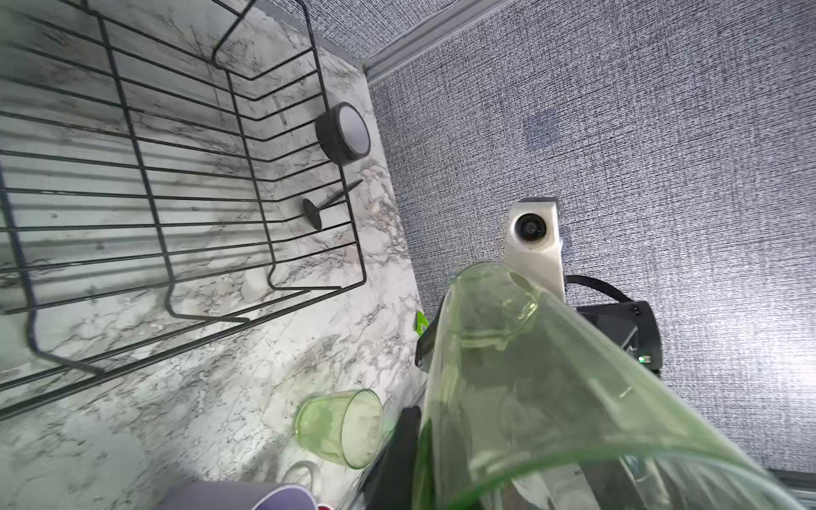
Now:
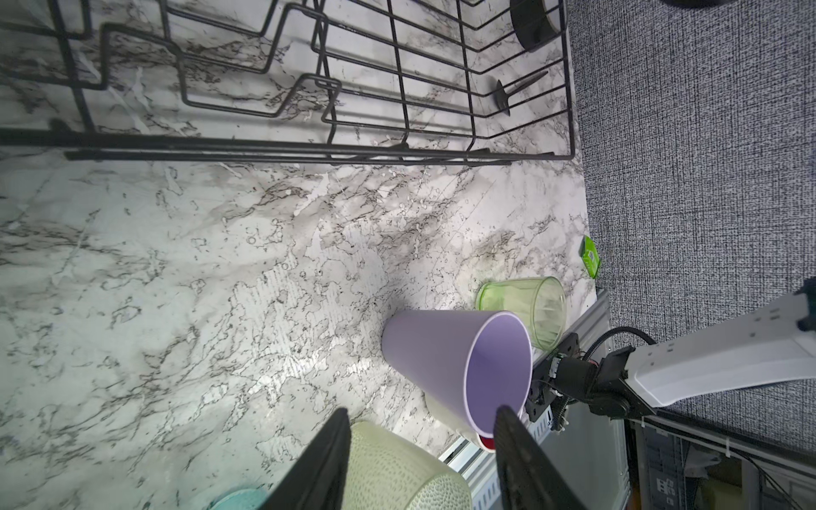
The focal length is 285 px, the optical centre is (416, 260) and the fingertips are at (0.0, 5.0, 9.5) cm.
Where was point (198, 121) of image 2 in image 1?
out of view
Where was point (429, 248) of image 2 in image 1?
[221, 394]
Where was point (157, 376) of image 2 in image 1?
out of view
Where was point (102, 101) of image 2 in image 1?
out of view
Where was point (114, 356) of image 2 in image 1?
out of view
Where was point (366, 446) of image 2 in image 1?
out of view
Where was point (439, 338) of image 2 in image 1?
out of view
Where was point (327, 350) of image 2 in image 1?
out of view
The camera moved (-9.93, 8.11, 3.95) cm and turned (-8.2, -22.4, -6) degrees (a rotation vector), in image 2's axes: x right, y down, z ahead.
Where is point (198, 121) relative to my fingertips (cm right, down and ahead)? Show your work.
In image 1: out of view, so can't triangulate
Depth by eye ≈ 19.8 cm
Right of the camera ≈ -15.2 cm
Down from the camera ≈ -9.0 cm
Offset = (right, down, depth) − fingertips = (-15.2, -9.0, 19.8) − (0.0, 5.0, 9.5) = (-15.2, -14.0, 10.3) cm
Is that point where the fingertips would close? no
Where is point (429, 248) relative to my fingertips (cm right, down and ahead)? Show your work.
In image 1: (221, 394)
Lens distortion: small
Without the rotation = (221, 394) rotated by (8.2, 22.4, 6) degrees = (352, 319)
Parallax in x = 352 − 429 = -77 px
Pixels from centre = 352 − 416 = -64 px
Depth = (focal length × move right − pixels from centre × move ahead) ÷ parallax = (285 × (-9.93) − (-64) × 3.95) ÷ (-77) = (-2830.05 − (-252.8)) ÷ (-77) = -2577.25 ÷ (-77) = 33.5 cm
Right of the camera = (x − centre x) × depth ÷ focal length = (429 − 416) × 33.5 ÷ 285 = 1.5 cm
Down from the camera = (y − centre y) × depth ÷ focal length = (248 − 260) × 33.5 ÷ 285 = -1.4 cm
Offset = (right, down, depth) − fingertips = (1.5, -1.4, 33.5) − (0.0, 5.0, 9.5) = (1.5, -6.4, 24.0) cm
Is that point where the fingertips would close? no
